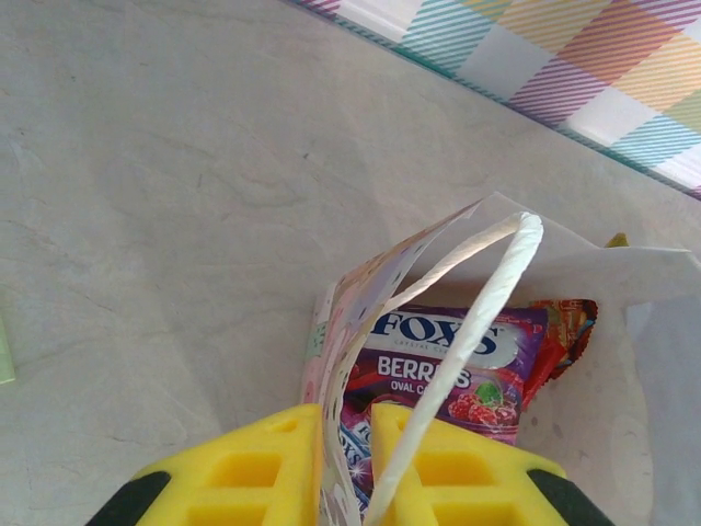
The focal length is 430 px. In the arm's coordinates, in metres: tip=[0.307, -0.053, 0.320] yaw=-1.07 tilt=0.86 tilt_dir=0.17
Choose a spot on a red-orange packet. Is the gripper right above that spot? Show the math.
Red-orange packet: pixel (571, 317)
Going straight down, the gripper lands at: (217, 422)
Gap right in the picture: about 0.191 m
Gap up in the picture: about 0.062 m
Picture right, in the arm's axes = (cos(yaw), sin(yaw)) = (cos(-1.07), sin(-1.07)) = (0.480, -0.877)
Picture up, in the arm's axes = (-sin(yaw), cos(yaw)) = (0.877, 0.480)
Move = gap right * picture right + gap up * picture up = 0.191 * (0.480, -0.877) + 0.062 * (0.877, 0.480) = (0.146, -0.138) m
New position = tip + move = (0.307, -0.053) + (0.146, -0.138) = (0.453, -0.191) m
Distance to move = sqrt(0.146^2 + (-0.138)^2) = 0.201 m
Lined up (within 0.02 m)? 0.201 >= 0.02, so no
